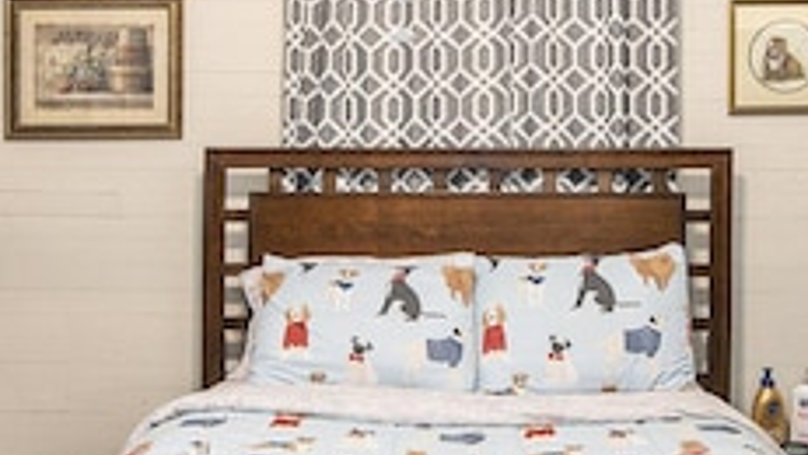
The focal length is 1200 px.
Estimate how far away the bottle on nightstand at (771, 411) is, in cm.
389.3
